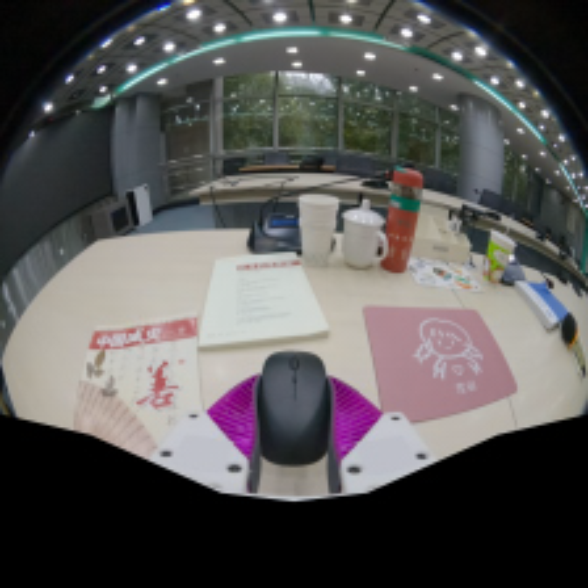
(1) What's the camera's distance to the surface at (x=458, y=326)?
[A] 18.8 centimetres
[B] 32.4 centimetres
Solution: B
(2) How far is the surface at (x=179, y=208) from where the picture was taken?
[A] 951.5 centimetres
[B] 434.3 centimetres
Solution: B
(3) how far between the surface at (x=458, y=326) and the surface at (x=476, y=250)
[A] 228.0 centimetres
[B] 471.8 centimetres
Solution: A
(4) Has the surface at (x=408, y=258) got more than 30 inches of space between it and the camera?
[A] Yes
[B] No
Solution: B
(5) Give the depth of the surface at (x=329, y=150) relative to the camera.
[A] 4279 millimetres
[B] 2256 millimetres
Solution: A
